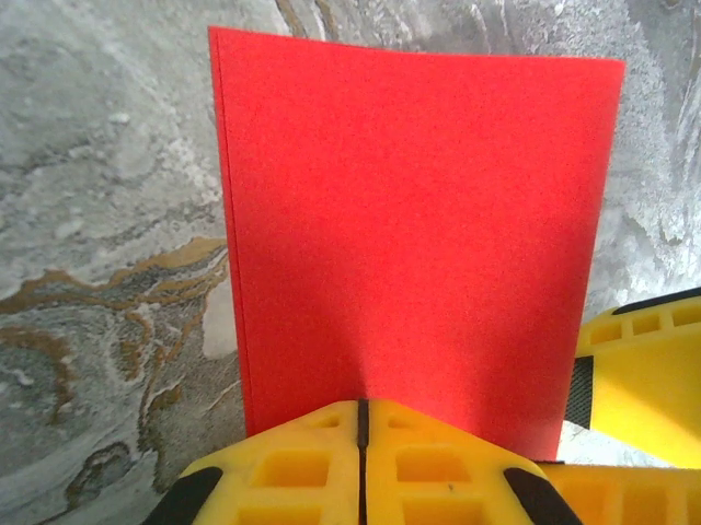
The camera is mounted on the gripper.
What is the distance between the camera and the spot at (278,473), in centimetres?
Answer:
7.0
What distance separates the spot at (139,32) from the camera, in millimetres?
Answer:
53
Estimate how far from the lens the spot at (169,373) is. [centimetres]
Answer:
6.6
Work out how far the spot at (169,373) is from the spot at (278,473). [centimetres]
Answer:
2.4
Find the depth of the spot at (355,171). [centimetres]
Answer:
7.4
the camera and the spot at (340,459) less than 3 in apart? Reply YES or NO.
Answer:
YES
